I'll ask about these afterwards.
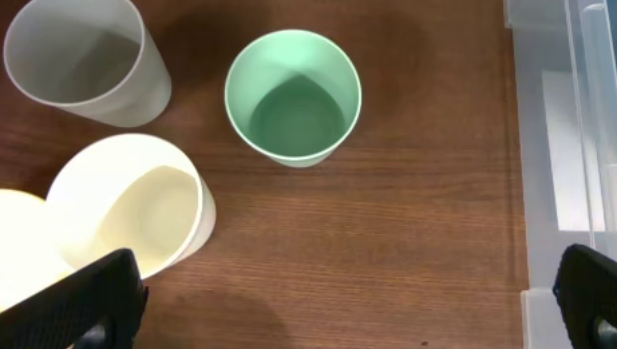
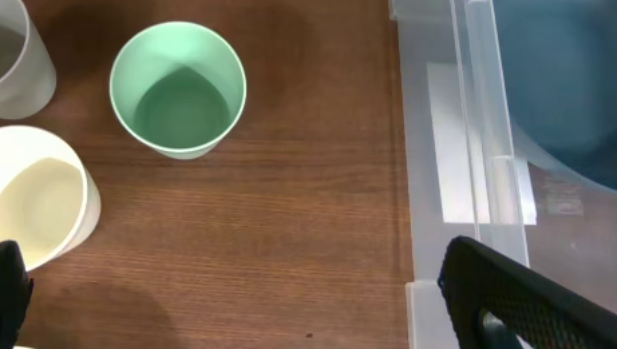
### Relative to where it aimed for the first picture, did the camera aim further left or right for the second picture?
right

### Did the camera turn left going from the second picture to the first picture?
yes

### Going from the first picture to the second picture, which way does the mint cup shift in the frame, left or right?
left

